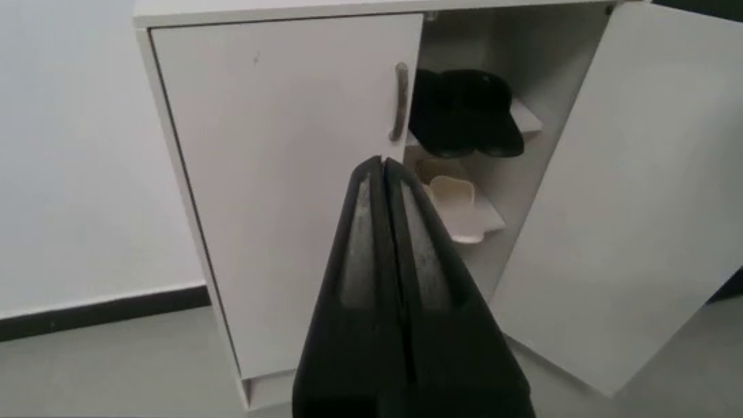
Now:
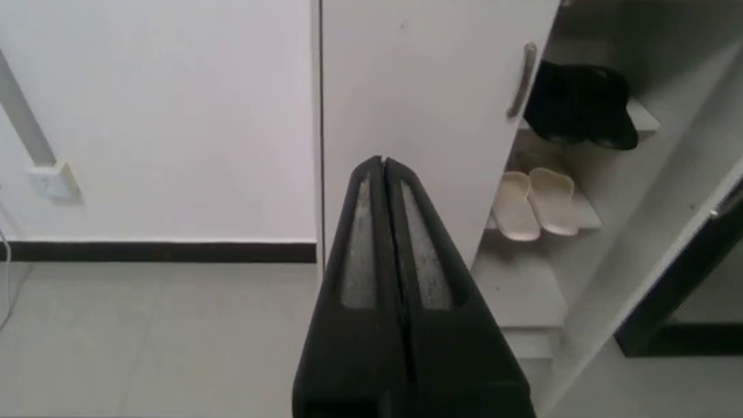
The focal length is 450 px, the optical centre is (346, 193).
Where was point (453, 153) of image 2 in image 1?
[341, 184]
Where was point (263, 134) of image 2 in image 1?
[140, 177]
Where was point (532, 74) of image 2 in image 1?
[409, 92]
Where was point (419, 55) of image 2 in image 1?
[282, 87]
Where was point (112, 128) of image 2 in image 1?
out of view
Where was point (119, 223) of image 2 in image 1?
out of view
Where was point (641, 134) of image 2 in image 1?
[526, 136]
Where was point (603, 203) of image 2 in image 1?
[503, 202]
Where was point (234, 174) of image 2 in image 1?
[116, 226]
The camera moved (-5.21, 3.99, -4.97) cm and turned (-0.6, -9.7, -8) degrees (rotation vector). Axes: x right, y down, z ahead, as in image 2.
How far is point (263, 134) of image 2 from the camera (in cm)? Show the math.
Same point in image 1: (140, 177)
Lens distortion: small
With the camera's turn undone = (140, 177) rotated by (0.6, 9.7, 8) degrees = (230, 152)
Shift in x = 230 - 263 = -33 px
Pixels from centre = 230 - 346 = -116 px
Depth = (focal length * move right - pixels from centre * move ahead) / shift = (450 * (-5.21) - (-116) * (-4.97)) / (-33) = (-2344.5 - 576.52) / (-33) = -2921.02 / (-33) = 88.5 cm
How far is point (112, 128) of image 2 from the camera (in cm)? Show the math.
Same point in image 1: out of view, so can't triangulate
Depth: about 86.6 cm
